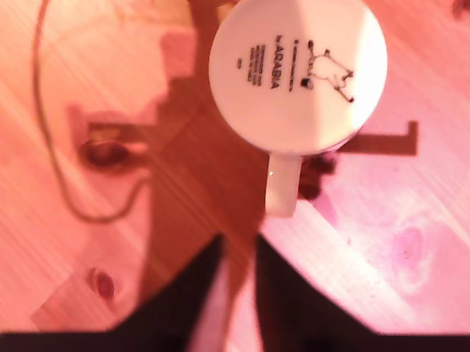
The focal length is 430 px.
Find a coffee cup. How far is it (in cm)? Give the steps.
Location: (299, 63)
Endpoints: (218, 29), (351, 136)
Apparent size = sqrt((351 - 218)**2 + (136 - 29)**2) = 171 px
Physical size ~ 6.9 cm
Depth = focal length * physical size / apparent size = 430 * 6.9 / 171 = 17.4 cm
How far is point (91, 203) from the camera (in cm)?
27.6
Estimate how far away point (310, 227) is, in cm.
25.4
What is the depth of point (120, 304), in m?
0.275
